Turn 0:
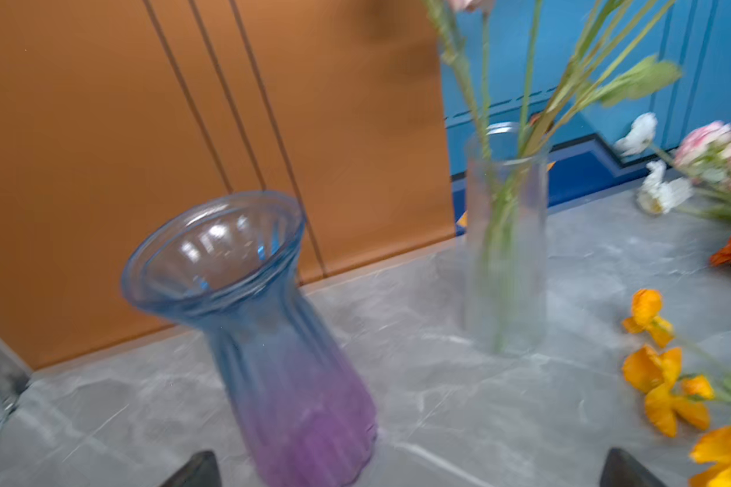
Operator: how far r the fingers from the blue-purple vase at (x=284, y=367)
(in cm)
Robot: 18.4
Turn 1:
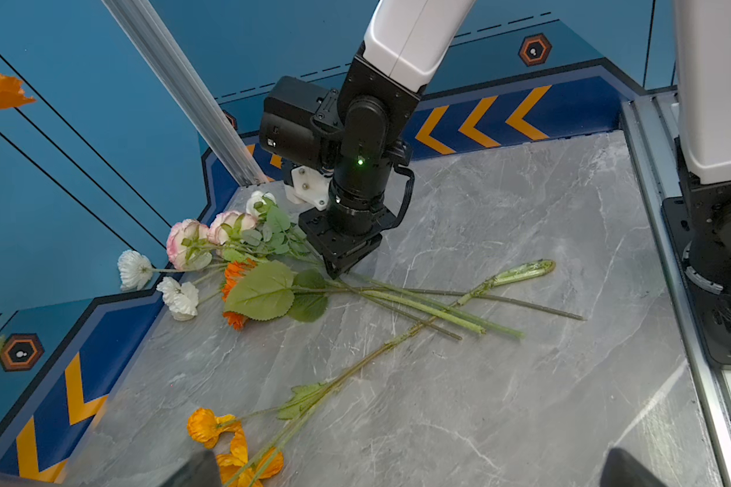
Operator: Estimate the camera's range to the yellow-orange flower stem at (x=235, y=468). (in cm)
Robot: 40.3
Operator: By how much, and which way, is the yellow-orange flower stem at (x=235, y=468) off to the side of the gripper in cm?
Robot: 17.8 to the left
